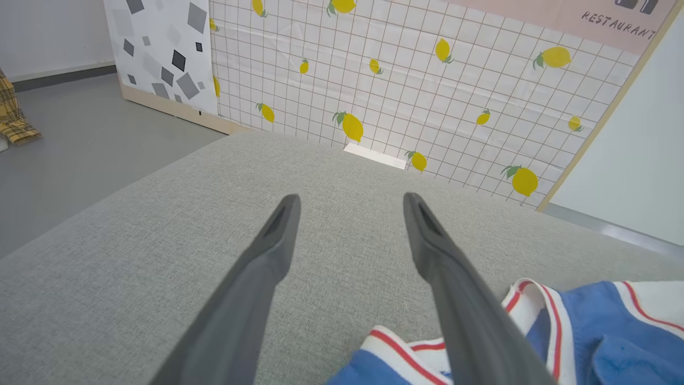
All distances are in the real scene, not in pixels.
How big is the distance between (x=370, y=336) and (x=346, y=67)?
809mm

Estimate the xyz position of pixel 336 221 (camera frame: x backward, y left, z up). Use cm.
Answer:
(-27.1, 0.5, -4.2)

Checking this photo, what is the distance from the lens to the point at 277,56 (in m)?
0.878

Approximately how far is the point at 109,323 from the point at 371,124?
0.826 metres

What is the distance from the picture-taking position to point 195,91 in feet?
3.476

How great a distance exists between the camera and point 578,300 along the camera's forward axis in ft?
0.700

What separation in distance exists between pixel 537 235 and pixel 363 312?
10.40 inches

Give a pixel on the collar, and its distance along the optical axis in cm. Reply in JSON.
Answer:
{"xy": [526, 305], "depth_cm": 21.4}

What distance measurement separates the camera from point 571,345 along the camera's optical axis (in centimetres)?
18.3

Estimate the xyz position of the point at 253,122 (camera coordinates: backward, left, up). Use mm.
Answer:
(-1044, 352, 235)

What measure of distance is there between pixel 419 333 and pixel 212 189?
25.1cm

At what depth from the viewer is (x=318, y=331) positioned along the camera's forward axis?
178mm

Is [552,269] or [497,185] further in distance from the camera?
[497,185]

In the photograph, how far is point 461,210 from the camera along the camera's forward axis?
0.333 metres

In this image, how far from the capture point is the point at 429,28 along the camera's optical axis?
706mm

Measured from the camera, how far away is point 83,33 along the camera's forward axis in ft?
4.285

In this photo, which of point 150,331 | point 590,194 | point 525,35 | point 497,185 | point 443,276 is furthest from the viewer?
point 590,194
